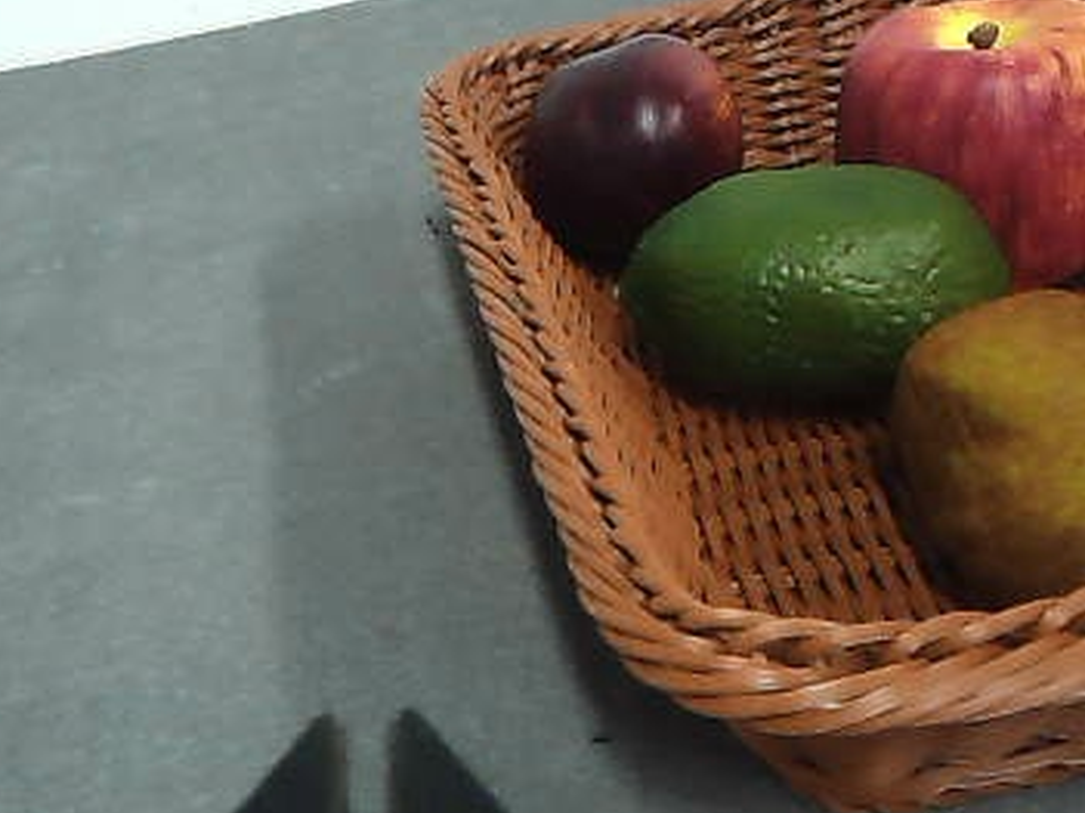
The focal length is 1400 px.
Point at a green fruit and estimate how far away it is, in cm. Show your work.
Position in the image: (789, 285)
Endpoints: (622, 282), (1009, 282)
Apparent span = 1009 - 622 = 387 px
Real span ≈ 8.5 cm
Distance = focal length · real span / apparent span = 1400 · 8.5 / 387 = 30.7 cm
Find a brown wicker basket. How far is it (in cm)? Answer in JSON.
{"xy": [740, 557], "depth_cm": 29.8}
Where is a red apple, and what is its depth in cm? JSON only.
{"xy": [1009, 94], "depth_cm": 32.6}
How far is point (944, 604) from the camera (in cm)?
27.6
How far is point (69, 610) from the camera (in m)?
0.339
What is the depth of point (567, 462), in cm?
25.2
